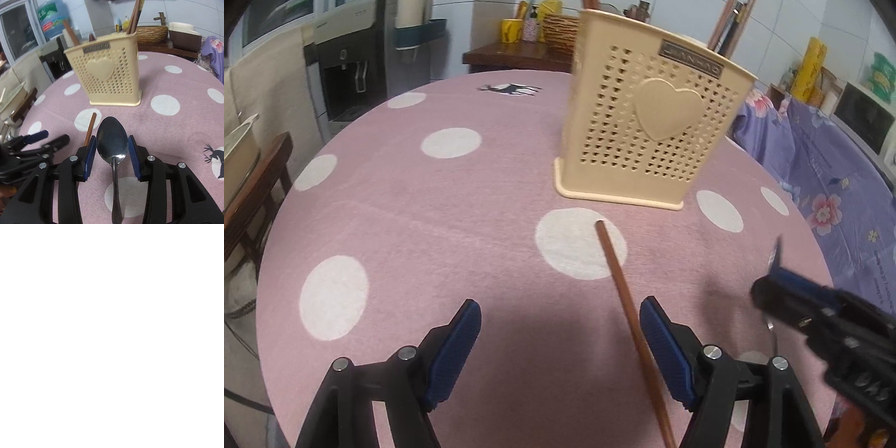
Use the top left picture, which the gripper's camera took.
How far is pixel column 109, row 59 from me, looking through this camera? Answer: Approx. 16.9 cm
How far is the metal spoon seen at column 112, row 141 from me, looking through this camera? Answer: Approx. 12.5 cm
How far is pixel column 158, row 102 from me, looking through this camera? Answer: Approx. 22.9 cm
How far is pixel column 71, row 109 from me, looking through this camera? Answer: Approx. 28.9 cm
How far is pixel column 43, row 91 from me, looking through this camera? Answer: Approx. 92.7 cm
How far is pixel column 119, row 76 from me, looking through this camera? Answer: Approx. 19.3 cm
